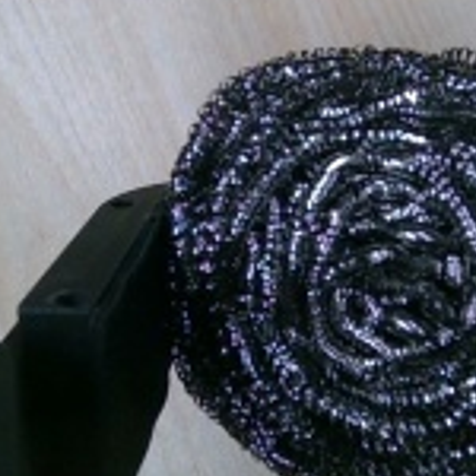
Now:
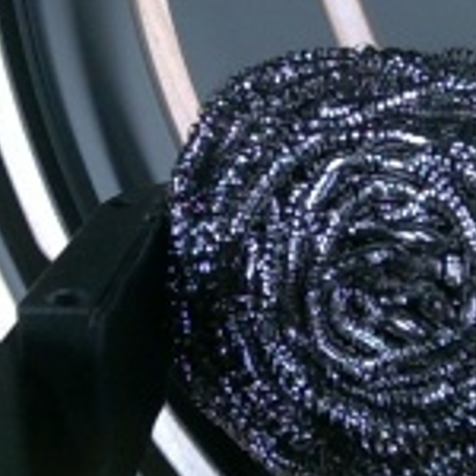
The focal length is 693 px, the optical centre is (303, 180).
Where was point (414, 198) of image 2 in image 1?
moved
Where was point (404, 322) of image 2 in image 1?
moved
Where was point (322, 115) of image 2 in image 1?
moved
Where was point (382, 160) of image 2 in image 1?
moved
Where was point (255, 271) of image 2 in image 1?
moved
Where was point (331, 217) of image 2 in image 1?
moved
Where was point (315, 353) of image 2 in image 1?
moved
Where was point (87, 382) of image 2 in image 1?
on the gripper
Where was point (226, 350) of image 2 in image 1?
on the gripper
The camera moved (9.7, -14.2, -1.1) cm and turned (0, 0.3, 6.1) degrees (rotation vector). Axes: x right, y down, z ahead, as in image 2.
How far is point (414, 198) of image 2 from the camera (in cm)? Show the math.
In image 1: it moved, so can't triangulate
Depth by eye ~ 6.8 cm
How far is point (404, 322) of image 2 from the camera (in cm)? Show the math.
In image 1: it moved, so can't triangulate
Depth by eye ~ 6.8 cm
